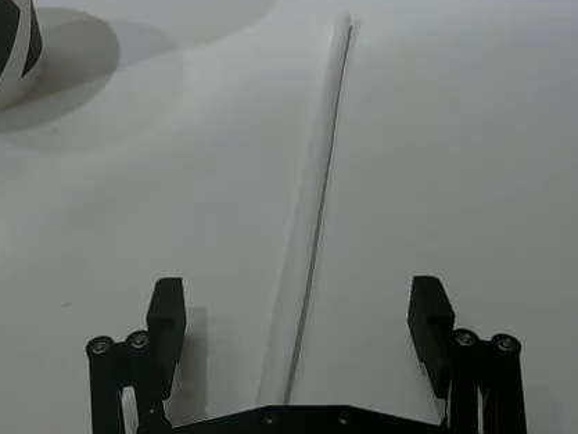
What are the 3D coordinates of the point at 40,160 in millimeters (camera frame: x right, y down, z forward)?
(-108, -25, 231)

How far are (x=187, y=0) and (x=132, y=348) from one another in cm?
22.4

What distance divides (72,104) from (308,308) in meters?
0.150

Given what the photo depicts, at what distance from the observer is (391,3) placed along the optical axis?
0.998ft

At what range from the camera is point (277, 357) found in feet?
0.593

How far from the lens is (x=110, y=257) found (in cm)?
20.3

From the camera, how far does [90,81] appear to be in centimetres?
26.1

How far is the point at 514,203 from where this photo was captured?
222 millimetres

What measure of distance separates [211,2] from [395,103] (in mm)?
125

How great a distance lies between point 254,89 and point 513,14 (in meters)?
0.155

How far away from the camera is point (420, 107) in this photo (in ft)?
0.833

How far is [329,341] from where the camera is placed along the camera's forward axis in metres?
0.185

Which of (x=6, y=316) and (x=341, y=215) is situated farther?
(x=341, y=215)

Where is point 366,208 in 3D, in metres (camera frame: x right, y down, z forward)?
(0.030, -0.004, 0.218)

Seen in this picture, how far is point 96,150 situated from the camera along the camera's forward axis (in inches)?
9.23

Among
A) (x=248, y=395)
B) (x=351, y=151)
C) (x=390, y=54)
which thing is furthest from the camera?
(x=390, y=54)

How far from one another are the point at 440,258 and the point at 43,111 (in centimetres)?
18.8

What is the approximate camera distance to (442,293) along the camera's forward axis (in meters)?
0.165

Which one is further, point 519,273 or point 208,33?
point 208,33

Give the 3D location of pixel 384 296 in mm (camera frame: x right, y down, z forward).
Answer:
(33, 27, 196)

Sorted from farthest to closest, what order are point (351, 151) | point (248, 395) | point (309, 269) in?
point (351, 151) > point (309, 269) > point (248, 395)

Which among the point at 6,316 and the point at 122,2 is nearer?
the point at 6,316

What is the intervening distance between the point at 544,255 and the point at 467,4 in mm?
165
